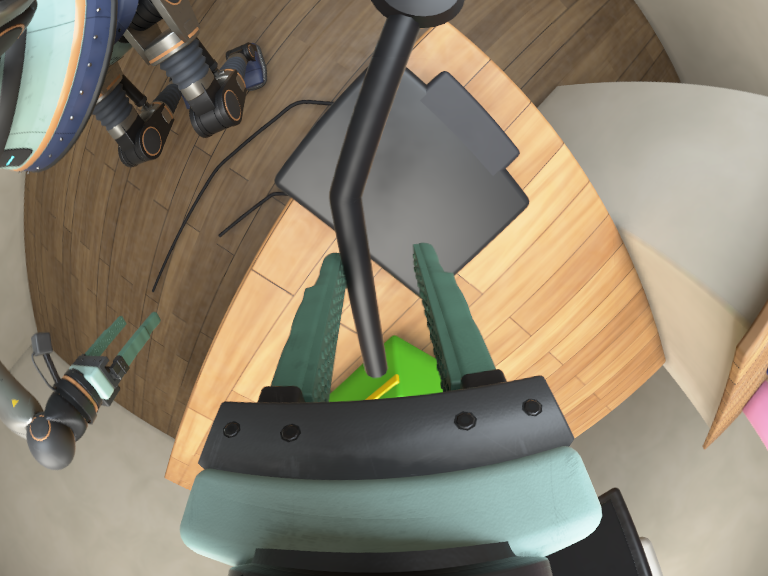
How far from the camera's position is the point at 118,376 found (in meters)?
0.241

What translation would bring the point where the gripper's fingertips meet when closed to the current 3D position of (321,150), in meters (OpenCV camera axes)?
(-0.058, -0.118, 0.092)

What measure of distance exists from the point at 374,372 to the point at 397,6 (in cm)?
20.6

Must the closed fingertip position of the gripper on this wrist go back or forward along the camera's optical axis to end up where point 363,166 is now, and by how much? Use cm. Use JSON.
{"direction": "back", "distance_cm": 4.4}

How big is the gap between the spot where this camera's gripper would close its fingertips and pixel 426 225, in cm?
15.4

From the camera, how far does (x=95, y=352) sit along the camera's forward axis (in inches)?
10.67

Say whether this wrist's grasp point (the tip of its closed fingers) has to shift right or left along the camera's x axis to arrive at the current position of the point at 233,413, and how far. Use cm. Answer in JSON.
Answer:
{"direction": "left", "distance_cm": 3.4}

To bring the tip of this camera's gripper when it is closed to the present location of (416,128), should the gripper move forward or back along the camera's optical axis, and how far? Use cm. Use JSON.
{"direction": "forward", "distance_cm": 8.5}

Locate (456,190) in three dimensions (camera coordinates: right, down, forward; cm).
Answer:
(7.5, -10.1, 28.6)

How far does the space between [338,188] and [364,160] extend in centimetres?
1.8

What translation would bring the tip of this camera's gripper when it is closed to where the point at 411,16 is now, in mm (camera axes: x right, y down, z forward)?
(14, -99, -81)

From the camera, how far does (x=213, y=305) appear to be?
1321 mm

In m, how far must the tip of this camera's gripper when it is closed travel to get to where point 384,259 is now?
0.157

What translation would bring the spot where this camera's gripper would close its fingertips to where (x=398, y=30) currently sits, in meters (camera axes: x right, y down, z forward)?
(0.009, -0.093, -0.077)

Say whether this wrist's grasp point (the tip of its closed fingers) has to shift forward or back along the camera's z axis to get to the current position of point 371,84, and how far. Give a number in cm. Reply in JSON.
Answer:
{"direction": "back", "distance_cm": 6.3}

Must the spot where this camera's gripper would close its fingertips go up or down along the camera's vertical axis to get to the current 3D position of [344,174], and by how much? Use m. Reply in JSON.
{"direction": "up", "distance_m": 0.035}

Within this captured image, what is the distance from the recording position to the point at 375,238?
1.019 feet

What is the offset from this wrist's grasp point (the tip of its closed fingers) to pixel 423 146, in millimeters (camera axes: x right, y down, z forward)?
(41, -122, 95)

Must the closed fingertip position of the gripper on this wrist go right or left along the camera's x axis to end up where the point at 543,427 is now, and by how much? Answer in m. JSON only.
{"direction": "right", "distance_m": 0.035}
